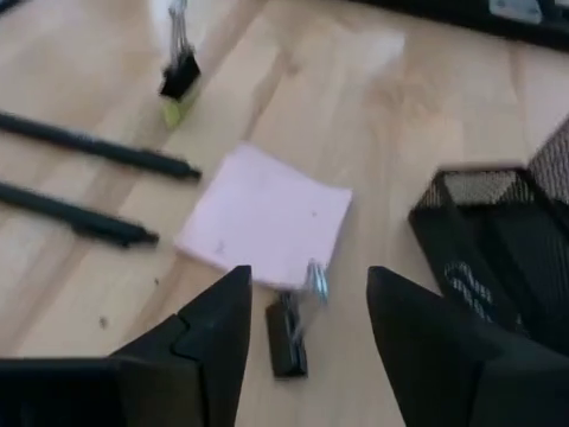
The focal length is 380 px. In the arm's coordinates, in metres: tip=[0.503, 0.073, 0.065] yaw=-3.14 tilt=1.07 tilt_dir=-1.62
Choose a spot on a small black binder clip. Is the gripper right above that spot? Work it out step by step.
Small black binder clip: at (287, 322)
Going straight down, the gripper lands at: (284, 354)
Offset right in the picture ≈ 0.001 m
Offset up in the picture ≈ 0.012 m
Picture right, in the arm's axes = (cos(yaw), sin(yaw)) = (cos(-3.14), sin(-3.14)) = (-1.000, -0.002)
Picture up, in the arm's axes = (-sin(yaw), cos(yaw)) = (0.002, -1.000)
Move = offset right × picture right + offset up × picture up = 0.001 × (-1.000, -0.002) + 0.012 × (0.002, -1.000) = (-0.001, -0.012) m
New position = tip + move = (0.503, 0.073) + (-0.001, -0.012) = (0.502, 0.061) m
Distance to move = √((-0.001)² + (-0.012)²) = 0.012 m
Lined up (within 0.02 m)? 0.012 < 0.02, so yes
